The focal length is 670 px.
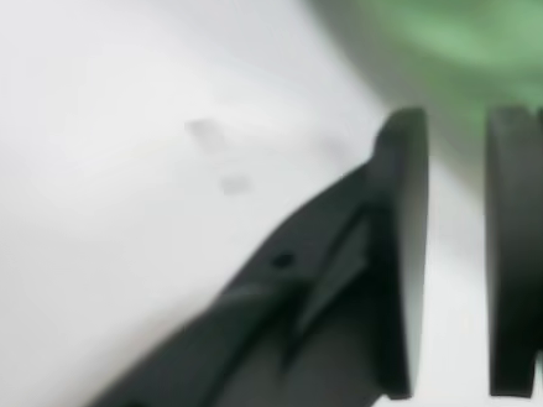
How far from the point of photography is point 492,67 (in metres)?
0.174

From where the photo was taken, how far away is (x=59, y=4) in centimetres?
23.0

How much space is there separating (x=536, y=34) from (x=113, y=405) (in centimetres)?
14.6

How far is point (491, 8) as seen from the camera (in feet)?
0.571

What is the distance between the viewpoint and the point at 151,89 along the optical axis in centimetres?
21.9

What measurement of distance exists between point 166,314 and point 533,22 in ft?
0.453

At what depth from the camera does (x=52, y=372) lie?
0.237m

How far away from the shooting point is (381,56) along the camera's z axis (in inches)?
7.49

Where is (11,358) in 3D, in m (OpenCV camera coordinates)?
(-0.076, 0.048, 0.242)

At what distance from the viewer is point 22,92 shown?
23.7cm

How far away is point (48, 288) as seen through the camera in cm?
23.6

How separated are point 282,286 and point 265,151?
12.6 cm

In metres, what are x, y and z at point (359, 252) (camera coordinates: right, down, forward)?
(0.012, 0.006, 0.088)

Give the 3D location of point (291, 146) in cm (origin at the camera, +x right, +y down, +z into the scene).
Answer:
(0.7, -1.7, 20.2)

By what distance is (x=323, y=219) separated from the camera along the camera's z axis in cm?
9.4
